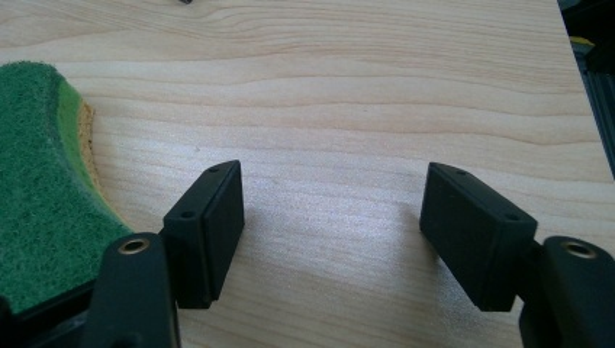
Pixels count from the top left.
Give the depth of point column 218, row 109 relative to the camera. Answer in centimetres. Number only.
13.1
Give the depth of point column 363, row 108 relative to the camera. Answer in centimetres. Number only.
13.2
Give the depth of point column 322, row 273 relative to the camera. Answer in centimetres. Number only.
10.1
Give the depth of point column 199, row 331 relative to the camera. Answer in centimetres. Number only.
9.2
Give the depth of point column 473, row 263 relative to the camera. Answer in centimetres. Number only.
7.1
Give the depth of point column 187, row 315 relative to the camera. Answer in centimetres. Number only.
9.4
